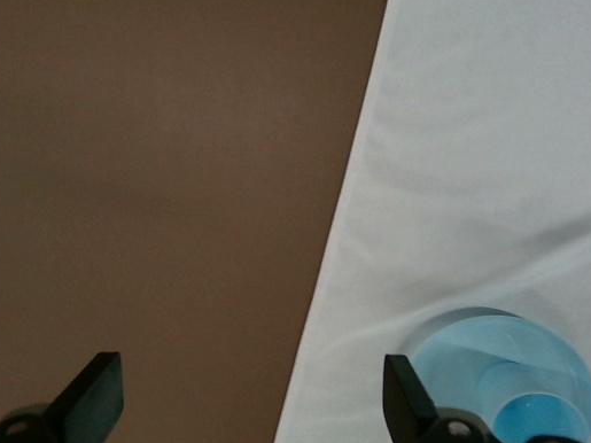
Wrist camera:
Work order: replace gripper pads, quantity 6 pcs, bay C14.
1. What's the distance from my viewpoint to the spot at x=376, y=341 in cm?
47.8 cm
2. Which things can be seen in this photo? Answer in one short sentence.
The photo shows a brown surface, a white cloth, a blue cup and two black gripper fingers.
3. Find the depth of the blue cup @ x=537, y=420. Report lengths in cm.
41.2 cm
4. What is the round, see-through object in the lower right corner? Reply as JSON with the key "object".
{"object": "cup"}
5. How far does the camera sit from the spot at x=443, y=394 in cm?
47.1 cm
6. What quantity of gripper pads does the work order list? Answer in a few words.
6 pcs
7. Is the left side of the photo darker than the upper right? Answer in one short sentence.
Yes, the left side is darker than the upper right.
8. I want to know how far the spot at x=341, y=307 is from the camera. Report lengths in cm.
48.0 cm
